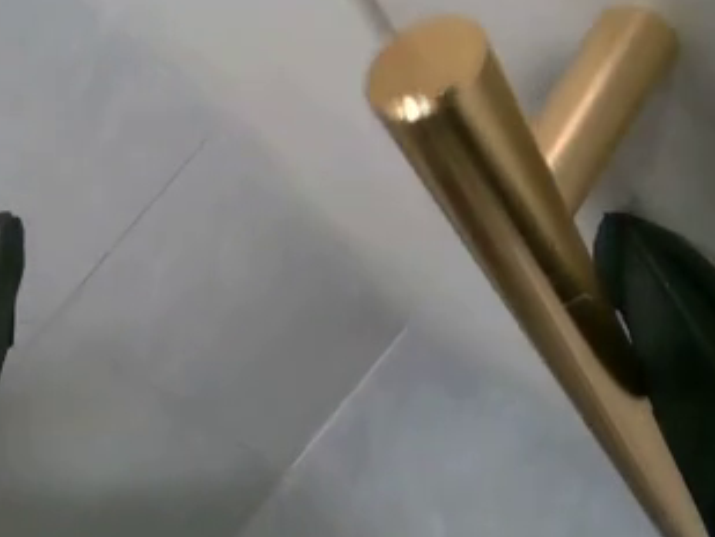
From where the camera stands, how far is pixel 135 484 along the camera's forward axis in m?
0.721

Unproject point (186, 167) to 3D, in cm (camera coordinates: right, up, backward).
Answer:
(-13.7, 8.0, -59.0)

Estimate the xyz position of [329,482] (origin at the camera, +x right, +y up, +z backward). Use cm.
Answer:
(-3.4, -24.8, -88.0)

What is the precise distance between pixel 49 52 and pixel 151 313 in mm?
243

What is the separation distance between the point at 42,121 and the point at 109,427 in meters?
0.298

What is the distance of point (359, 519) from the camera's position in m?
0.848

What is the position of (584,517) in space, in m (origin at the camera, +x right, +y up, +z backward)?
(0.209, -0.234, -0.743)

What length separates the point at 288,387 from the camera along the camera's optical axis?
31.00 inches

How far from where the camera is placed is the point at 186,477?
757 mm

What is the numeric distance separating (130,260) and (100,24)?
0.636ft

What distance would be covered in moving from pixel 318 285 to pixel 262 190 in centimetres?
13.4

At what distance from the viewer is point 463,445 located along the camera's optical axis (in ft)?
2.742

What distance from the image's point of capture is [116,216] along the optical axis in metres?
0.576

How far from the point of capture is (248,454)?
798 millimetres

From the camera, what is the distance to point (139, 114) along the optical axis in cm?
54.5

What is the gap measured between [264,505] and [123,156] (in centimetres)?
46.9

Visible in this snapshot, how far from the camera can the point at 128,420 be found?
2.224 ft

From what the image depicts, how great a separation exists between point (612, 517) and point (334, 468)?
0.302m
